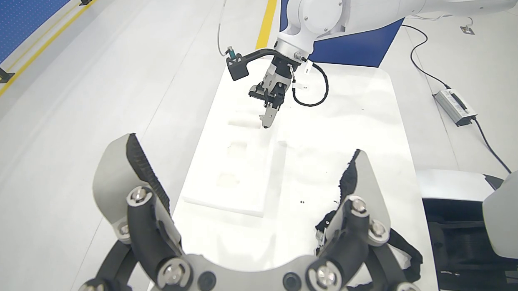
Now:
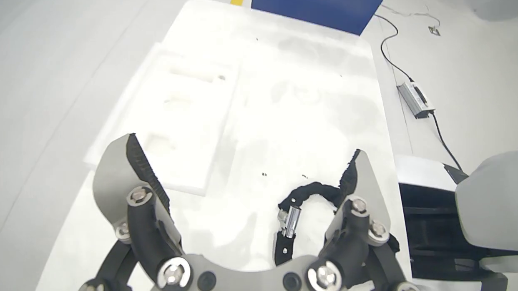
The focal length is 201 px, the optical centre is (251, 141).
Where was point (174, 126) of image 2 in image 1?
[232, 168]
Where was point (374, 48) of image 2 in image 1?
[403, 59]
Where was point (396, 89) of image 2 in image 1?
[432, 98]
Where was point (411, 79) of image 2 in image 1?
[447, 86]
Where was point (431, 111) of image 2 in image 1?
[473, 117]
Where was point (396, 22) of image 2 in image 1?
[425, 28]
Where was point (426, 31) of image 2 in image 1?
[458, 31]
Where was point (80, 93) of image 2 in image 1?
[143, 134]
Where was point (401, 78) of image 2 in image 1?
[437, 86]
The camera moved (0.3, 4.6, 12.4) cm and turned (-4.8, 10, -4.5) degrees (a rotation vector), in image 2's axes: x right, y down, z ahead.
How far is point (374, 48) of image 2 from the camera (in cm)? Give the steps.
Same point in image 1: (403, 59)
Lens distortion: too large to triangulate
Depth ≈ 164.7 cm
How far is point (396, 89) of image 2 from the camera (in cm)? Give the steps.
Same point in image 1: (432, 98)
Lens distortion: too large to triangulate
Depth ≈ 145.6 cm
